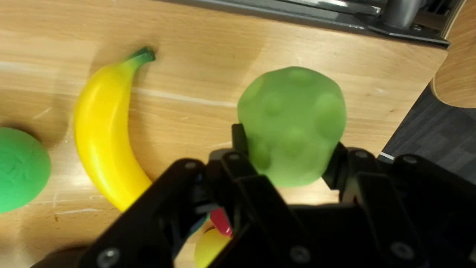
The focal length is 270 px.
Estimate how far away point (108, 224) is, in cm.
30.6
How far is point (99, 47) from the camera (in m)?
0.183
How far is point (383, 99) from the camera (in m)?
0.248
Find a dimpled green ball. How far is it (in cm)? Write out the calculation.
Position in the image: (291, 103)
Edge pixels: (280, 69), (311, 182)
Size in the image = √((311 - 280)² + (182 - 69)²) = 117 px
Real size ≈ 6.1 cm
Distance = focal length · real size / size in the image = 270 · 6.1 / 117 = 14.1 cm
